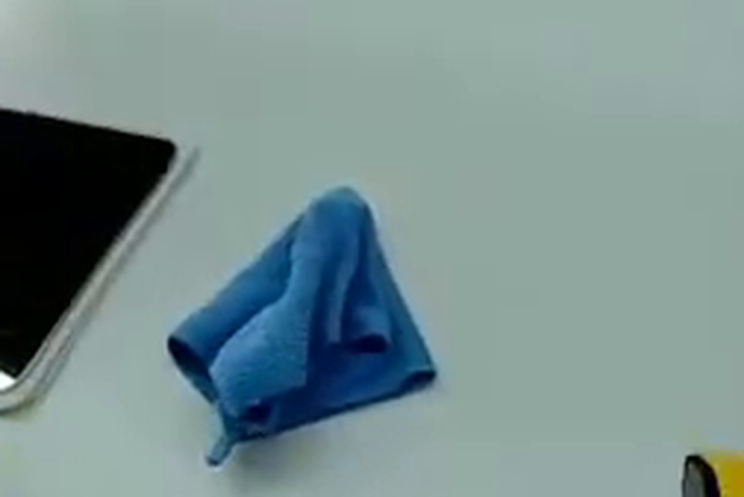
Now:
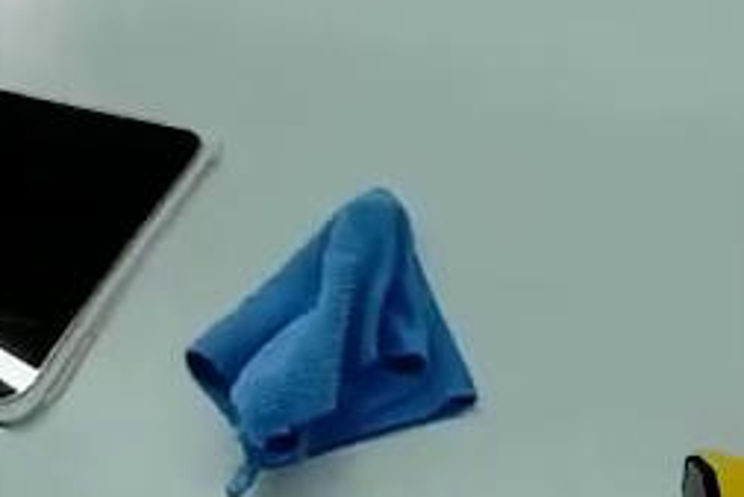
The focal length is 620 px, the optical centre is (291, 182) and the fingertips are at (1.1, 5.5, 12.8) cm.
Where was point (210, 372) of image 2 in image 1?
[189, 356]
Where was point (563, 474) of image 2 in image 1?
[525, 446]
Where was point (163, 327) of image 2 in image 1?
[146, 318]
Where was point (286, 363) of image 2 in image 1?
[258, 345]
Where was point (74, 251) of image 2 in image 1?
[59, 253]
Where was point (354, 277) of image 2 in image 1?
[319, 268]
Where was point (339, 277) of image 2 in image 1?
[306, 268]
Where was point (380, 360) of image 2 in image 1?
[344, 341]
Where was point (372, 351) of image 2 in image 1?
[336, 333]
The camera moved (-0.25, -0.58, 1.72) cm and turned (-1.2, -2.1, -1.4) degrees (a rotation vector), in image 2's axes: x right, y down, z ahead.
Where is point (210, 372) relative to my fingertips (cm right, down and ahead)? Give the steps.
Match in image 1: (189, 356)
Lens distortion: small
With the camera's turn undone = (189, 356) rotated by (1.2, 2.1, 1.4) degrees = (209, 339)
Parallax in y = 339 − 372 = -33 px
Pixels from centre = 339 − 182 = 157 px
Depth = (focal length × move down − pixels from centre × move ahead) / parallax = (620 × (-0.58) − 157 × 1.72) / (-33) = (-359.6 − 270.04) / (-33) = -629.64 / (-33) = 19.1 cm
Right of the camera ≈ -2.6 cm
Down from the camera ≈ 6.1 cm
Offset = (right, down, depth) − fingertips = (-2.6, 6.1, 19.1) − (1.1, 5.5, 12.8) = (-3.7, 0.6, 6.3) cm
Is that point where the fingertips would close? no
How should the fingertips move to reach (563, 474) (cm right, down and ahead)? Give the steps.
Match in image 1: (525, 446)
Lens distortion: too large to triangulate
Depth by eye ≈ 16.6 cm
Right of the camera ≈ 8.5 cm
Down from the camera ≈ 9.2 cm
Offset = (right, down, depth) − fingertips = (8.5, 9.2, 16.6) − (1.1, 5.5, 12.8) = (7.4, 3.7, 3.8) cm
Is that point where the fingertips would close? no
